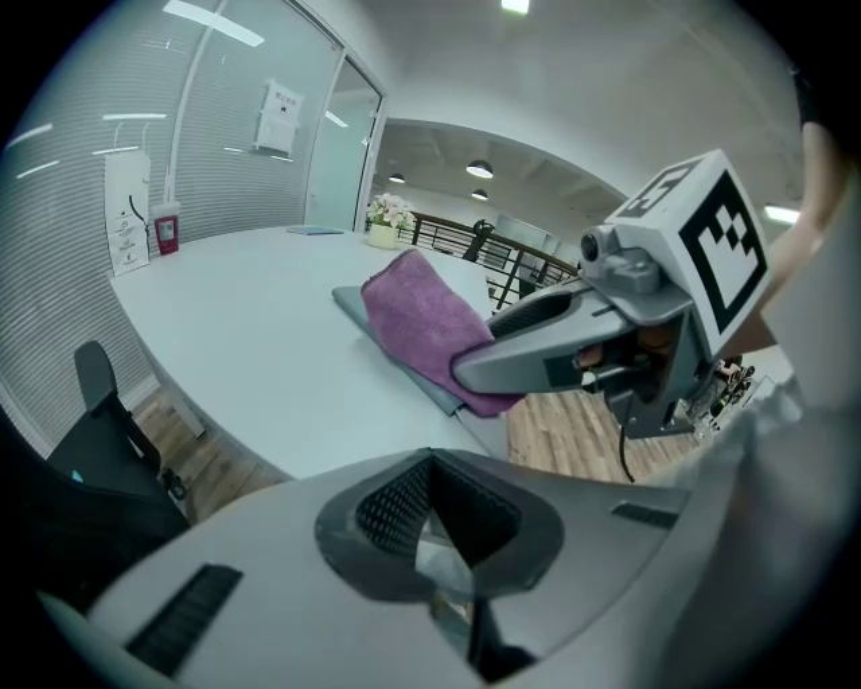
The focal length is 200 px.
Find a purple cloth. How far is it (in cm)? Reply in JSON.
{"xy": [420, 322], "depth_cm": 13.6}
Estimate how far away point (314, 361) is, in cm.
15.1
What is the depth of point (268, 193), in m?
1.024
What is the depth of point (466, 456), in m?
0.097
